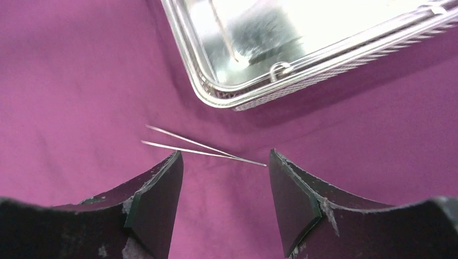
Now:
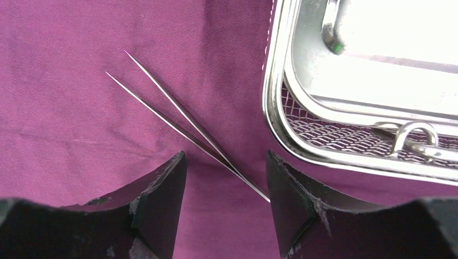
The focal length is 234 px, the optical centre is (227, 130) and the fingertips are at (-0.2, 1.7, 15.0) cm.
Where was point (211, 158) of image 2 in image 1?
[218, 158]
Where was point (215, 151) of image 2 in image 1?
[218, 152]
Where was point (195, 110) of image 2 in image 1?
[195, 136]
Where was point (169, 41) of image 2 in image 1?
[165, 109]
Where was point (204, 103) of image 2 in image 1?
[197, 129]
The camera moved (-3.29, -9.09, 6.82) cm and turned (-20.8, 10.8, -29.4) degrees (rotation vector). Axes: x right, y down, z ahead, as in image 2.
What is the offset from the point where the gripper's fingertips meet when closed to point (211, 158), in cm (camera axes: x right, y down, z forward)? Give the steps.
Match in image 1: (218, 158)
Lens distortion: small
Corrected for the turn = (218, 158) rotated by (20.8, -10.8, 29.4) degrees = (183, 55)
Parallax in y = 55 − 158 = -103 px
Pixels from centre = 55 − 130 = -75 px
Depth = (focal length × move down − pixels from centre × move ahead) / parallax = (234 × (-9.09) − (-75) × 6.82) / (-103) = (-2127.06 − (-511.5)) / (-103) = -1615.56 / (-103) = 15.7 cm
Right of the camera = (x − centre x) × depth / focal length = (211 − 227) × 15.7 / 234 = -1.1 cm
Down from the camera = (y − centre y) × depth / focal length = (158 − 130) × 15.7 / 234 = 1.9 cm
Offset = (right, down, depth) − fingertips = (-1.1, 1.9, 15.7) − (-0.2, 1.7, 15.0) = (-0.9, 0.2, 0.7) cm
Would closing now pinch that exact spot? yes
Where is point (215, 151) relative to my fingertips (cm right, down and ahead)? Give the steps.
Match in image 1: (218, 152)
Lens distortion: small
Corrected for the turn = (218, 152) rotated by (20.8, -10.8, 29.4) degrees = (185, 49)
Parallax in y = 49 − 151 = -102 px
Pixels from centre = 49 − 130 = -81 px
Depth = (focal length × move down − pixels from centre × move ahead) / parallax = (234 × (-9.09) − (-81) × 6.82) / (-102) = (-2127.06 − (-552.42)) / (-102) = -1574.64 / (-102) = 15.4 cm
Right of the camera = (x − centre x) × depth / focal length = (215 − 227) × 15.4 / 234 = -0.8 cm
Down from the camera = (y − centre y) × depth / focal length = (151 − 130) × 15.4 / 234 = 1.4 cm
Offset = (right, down, depth) − fingertips = (-0.8, 1.4, 15.4) − (-0.2, 1.7, 15.0) = (-0.6, -0.3, 0.4) cm
Would closing now pinch that exact spot? maybe
